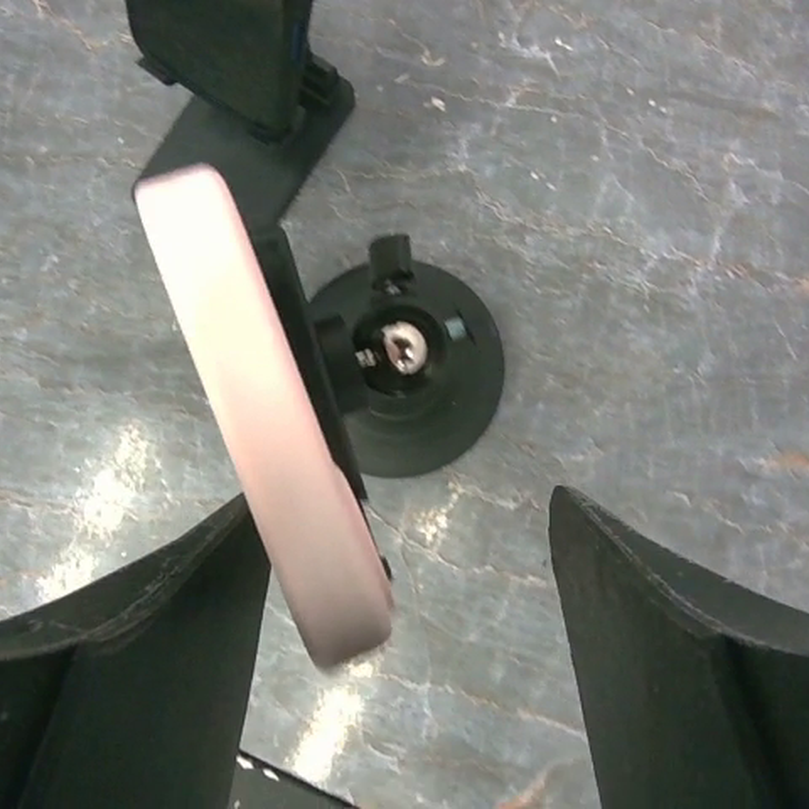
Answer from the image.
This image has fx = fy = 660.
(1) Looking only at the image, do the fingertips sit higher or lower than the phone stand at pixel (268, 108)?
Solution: Lower.
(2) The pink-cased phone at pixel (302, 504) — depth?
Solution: About 102 millimetres.
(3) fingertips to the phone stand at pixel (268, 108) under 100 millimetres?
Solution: No.
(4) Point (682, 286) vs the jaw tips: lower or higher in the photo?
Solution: Higher.
